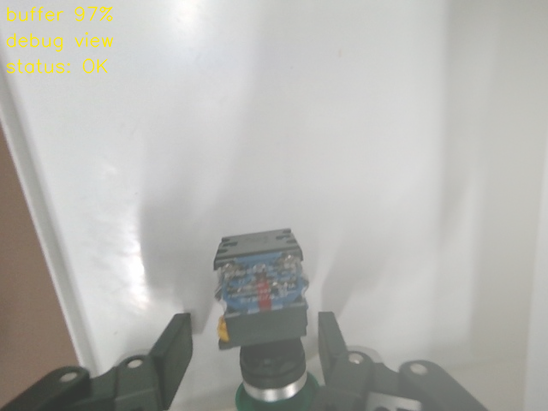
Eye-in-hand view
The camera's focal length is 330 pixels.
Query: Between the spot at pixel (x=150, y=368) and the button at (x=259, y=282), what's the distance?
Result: It's about 0.047m.
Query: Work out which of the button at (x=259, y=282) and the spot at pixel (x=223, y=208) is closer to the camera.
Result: the button at (x=259, y=282)
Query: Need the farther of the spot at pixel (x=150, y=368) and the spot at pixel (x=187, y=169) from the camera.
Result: I think the spot at pixel (x=187, y=169).
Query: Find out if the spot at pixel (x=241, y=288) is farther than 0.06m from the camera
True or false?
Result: True.
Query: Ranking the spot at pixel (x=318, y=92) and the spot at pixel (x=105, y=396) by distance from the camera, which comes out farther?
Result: The spot at pixel (x=318, y=92), I'd say.
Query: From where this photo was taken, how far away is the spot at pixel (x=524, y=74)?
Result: Approximately 0.146m.
